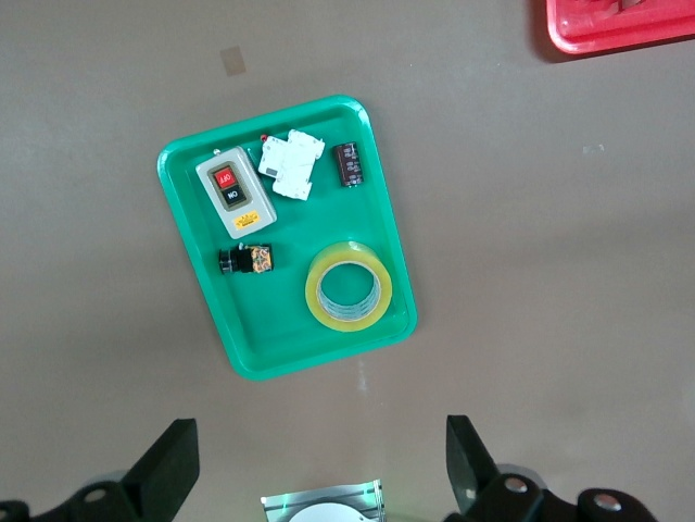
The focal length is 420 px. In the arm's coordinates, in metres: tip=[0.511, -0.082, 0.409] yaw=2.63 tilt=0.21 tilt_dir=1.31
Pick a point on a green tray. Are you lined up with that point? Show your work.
Green tray: at (272, 334)
Spot straight below the gripper: (325, 224)
Error right in the image ≈ -0.084 m
Error up in the image ≈ -0.155 m
Image right, in the arm's axes = (cos(yaw), sin(yaw)) = (cos(2.63), sin(2.63)) = (-0.872, 0.490)
Image up, in the arm's axes = (-sin(yaw), cos(yaw)) = (-0.490, -0.872)
Move = error right · image right + error up · image up = -0.084 · (-0.872, 0.490) + (-0.155) · (-0.490, -0.872) = (0.149, 0.094) m
Target = tip + move = (0.511, -0.082) + (0.149, 0.094) = (0.660, 0.012) m
Length of the move = √(0.149² + 0.094²) = 0.176 m
Lined up (within 0.02 m)? 0.176 ≥ 0.02, so no
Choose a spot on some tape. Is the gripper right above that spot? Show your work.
Tape: at (343, 318)
Spot straight below the gripper: (325, 224)
Error right in the image ≈ 0.018 m
Error up in the image ≈ -0.118 m
Image right, in the arm's axes = (cos(yaw), sin(yaw)) = (cos(2.63), sin(2.63)) = (-0.872, 0.490)
Image up, in the arm's axes = (-sin(yaw), cos(yaw)) = (-0.490, -0.872)
Move = error right · image right + error up · image up = 0.018 · (-0.872, 0.490) + (-0.118) · (-0.490, -0.872) = (0.042, 0.112) m
Target = tip + move = (0.511, -0.082) + (0.042, 0.112) = (0.553, 0.030) m
Length of the move = √(0.042² + 0.112²) = 0.120 m
Lined up (within 0.02 m)? 0.120 ≥ 0.02, so no
